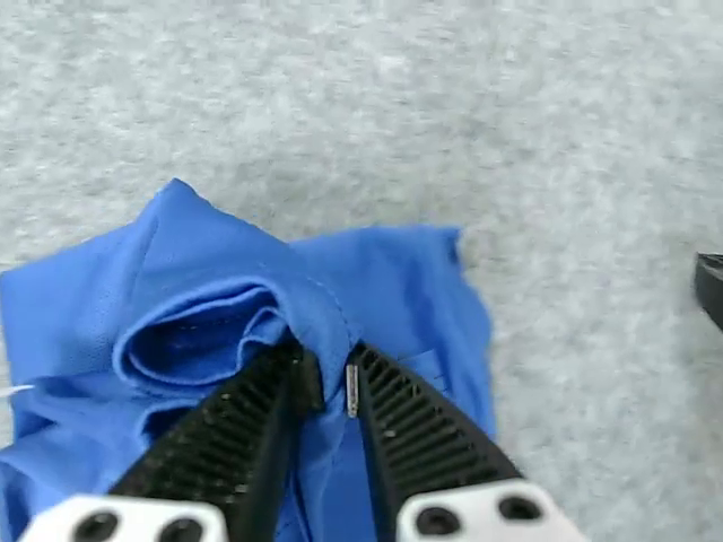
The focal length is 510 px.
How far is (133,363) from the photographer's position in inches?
5.39

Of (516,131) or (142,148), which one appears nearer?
(142,148)

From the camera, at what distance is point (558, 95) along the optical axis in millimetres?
285

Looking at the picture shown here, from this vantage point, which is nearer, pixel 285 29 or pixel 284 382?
pixel 284 382

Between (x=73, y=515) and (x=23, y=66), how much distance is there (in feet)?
0.725

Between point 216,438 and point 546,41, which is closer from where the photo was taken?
point 216,438

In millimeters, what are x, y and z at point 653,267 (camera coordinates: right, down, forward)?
(162, 1, 274)

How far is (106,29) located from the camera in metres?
0.234

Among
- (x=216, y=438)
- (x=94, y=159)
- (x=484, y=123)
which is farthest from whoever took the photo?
(x=484, y=123)

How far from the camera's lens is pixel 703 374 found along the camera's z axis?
26.6 cm

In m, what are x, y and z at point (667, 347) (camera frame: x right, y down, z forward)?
(0.164, 0.042, 0.265)

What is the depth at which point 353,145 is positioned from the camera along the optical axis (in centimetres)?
24.8

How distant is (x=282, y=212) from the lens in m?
0.236

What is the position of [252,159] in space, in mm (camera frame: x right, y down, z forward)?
(-44, -49, 237)

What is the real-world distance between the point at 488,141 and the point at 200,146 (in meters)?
0.144

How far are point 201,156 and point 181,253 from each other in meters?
0.100

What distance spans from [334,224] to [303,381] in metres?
0.129

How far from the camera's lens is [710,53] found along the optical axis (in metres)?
0.312

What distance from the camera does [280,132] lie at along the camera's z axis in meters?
0.242

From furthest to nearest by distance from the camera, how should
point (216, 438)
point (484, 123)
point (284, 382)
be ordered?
point (484, 123), point (284, 382), point (216, 438)

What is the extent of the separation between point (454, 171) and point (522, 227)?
0.147ft

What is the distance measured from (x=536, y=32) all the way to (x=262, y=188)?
0.177 metres

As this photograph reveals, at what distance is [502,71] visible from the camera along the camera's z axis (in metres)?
0.276
